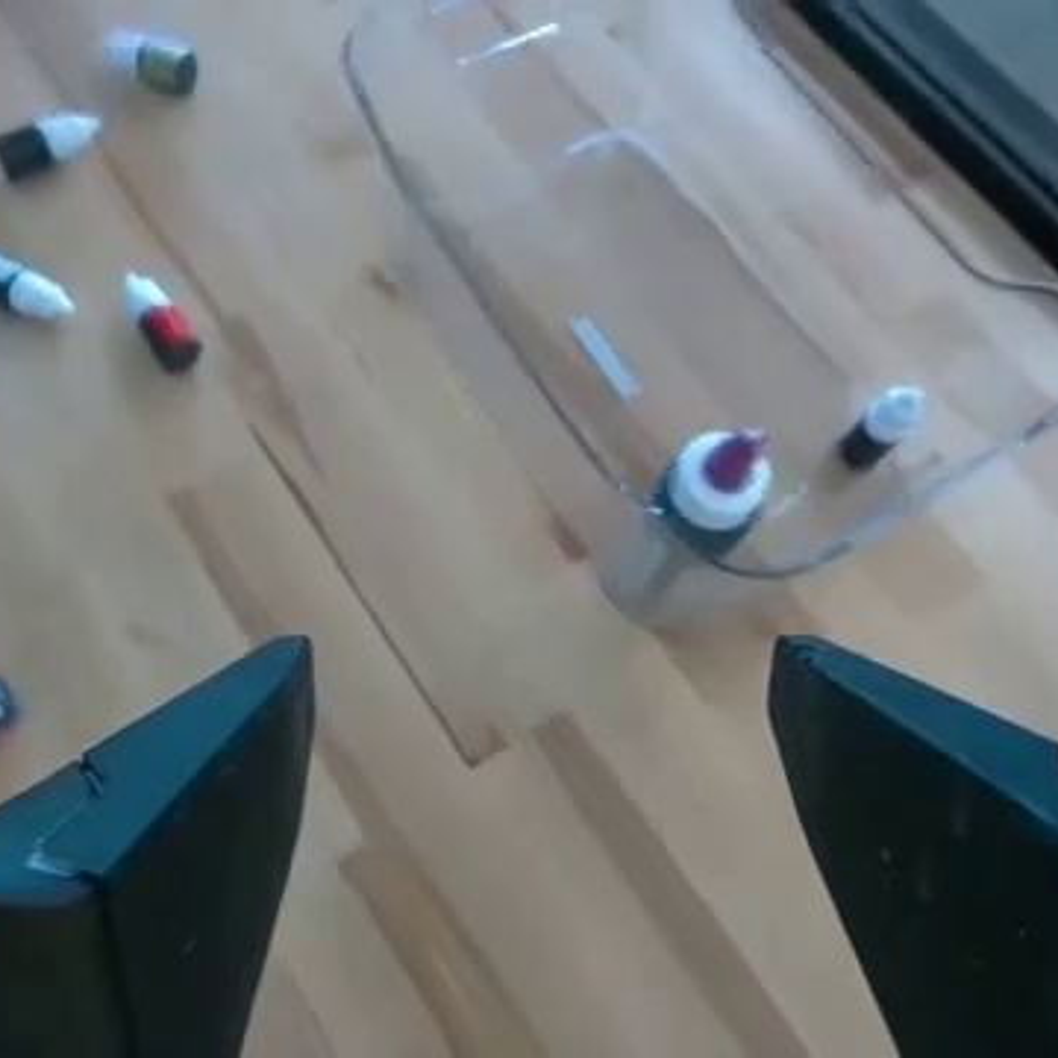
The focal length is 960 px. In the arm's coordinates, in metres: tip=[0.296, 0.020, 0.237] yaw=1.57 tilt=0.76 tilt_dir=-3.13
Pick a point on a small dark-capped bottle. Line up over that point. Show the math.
Small dark-capped bottle: pixel (883, 427)
Spot straight below the gripper: (510, 852)
Gap right in the image ≈ 0.147 m
Gap up in the image ≈ 0.158 m
Image right, in the arm's axes = (cos(yaw), sin(yaw)) = (cos(1.57), sin(1.57)) = (0.001, 1.000)
Image up, in the arm's axes = (-sin(yaw), cos(yaw)) = (-1.000, 0.001)
Move = gap right * image right + gap up * image up = 0.147 * (0.001, 1.000) + 0.158 * (-1.000, 0.001) = (-0.158, 0.147) m
New position = tip + move = (0.296, 0.020) + (-0.158, 0.147) = (0.138, 0.167) m
Distance to move = sqrt((-0.158)^2 + 0.147^2) = 0.216 m
Lined up before moving (within 0.02 m)? 0.216 >= 0.02, so no
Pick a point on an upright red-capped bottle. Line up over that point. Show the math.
Upright red-capped bottle: pixel (718, 483)
Spot straight below the gripper: (510, 852)
Gap right in the image ≈ 0.060 m
Gap up in the image ≈ 0.098 m
Image right, in the arm's axes = (cos(yaw), sin(yaw)) = (cos(1.57), sin(1.57)) = (0.001, 1.000)
Image up, in the arm's axes = (-sin(yaw), cos(yaw)) = (-1.000, 0.001)
Move = gap right * image right + gap up * image up = 0.060 * (0.001, 1.000) + 0.098 * (-1.000, 0.001) = (-0.098, 0.060) m
New position = tip + move = (0.296, 0.020) + (-0.098, 0.060) = (0.198, 0.080) m
Distance to move = sqrt((-0.098)^2 + 0.060^2) = 0.115 m
Lined up before moving (within 0.02 m)? 0.115 >= 0.02, so no
